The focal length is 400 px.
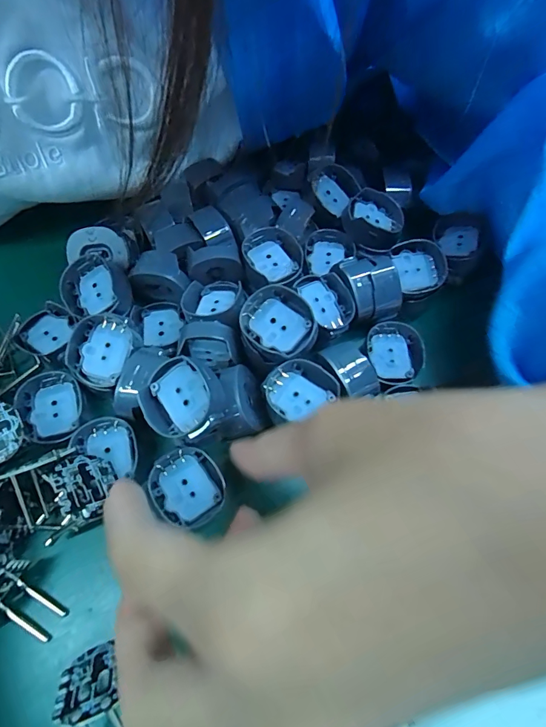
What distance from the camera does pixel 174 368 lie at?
0.466 ft

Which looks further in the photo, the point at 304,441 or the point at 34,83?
the point at 34,83

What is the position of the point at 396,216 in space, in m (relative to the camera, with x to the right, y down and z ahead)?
(0.062, -0.074, 0.202)

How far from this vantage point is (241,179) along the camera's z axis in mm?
204

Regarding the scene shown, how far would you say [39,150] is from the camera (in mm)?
171

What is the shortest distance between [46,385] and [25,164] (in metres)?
0.095

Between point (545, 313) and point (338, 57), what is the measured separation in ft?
0.403

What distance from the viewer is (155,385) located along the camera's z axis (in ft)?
0.467

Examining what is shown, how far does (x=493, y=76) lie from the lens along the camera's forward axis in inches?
6.02

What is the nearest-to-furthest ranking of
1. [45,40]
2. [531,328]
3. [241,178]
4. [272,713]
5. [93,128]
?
[272,713], [531,328], [45,40], [93,128], [241,178]

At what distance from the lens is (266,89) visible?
18.0cm

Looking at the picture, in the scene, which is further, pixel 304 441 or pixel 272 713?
pixel 304 441

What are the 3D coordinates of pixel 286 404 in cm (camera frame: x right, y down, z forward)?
(0.5, 1.5, 15.2)

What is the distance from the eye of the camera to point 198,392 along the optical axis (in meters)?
0.138

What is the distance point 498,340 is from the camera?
0.103 metres

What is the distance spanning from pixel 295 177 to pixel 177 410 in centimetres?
15.0

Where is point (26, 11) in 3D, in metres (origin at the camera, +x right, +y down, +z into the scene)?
(-0.085, -0.121, 0.138)

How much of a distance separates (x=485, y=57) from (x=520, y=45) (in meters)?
0.012

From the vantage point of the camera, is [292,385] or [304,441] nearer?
[304,441]

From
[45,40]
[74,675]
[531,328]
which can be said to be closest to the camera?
[531,328]

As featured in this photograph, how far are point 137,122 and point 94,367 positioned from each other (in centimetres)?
10.8

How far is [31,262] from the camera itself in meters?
0.195

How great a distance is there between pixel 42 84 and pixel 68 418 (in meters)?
0.130
